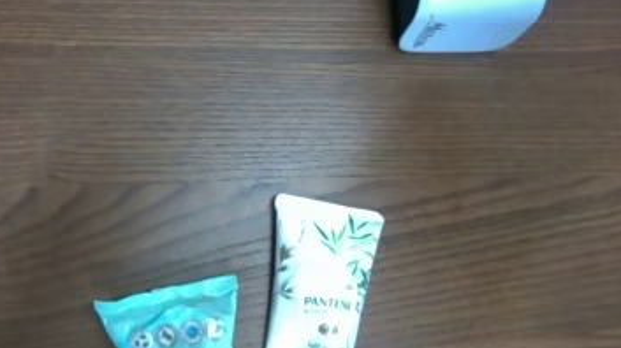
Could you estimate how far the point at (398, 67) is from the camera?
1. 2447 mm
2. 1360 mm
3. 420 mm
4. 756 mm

3

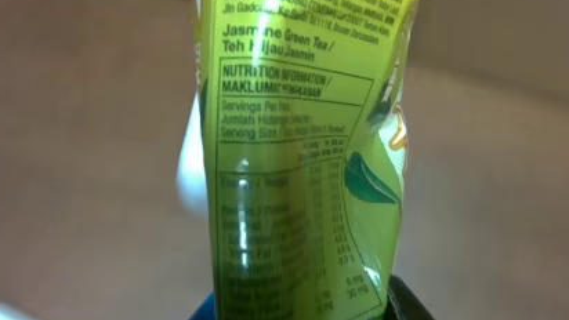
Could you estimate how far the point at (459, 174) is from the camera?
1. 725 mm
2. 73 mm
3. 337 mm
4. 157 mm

3

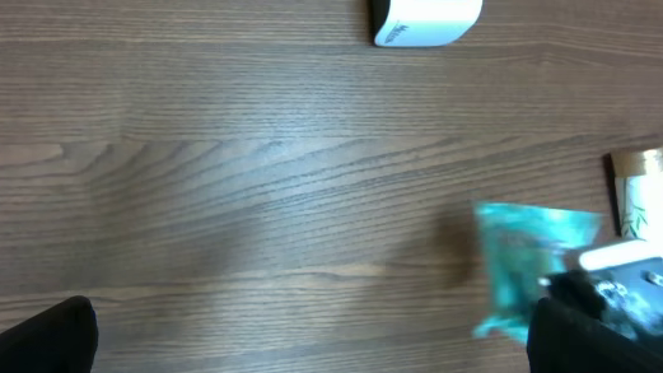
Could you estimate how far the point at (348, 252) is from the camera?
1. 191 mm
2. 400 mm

2

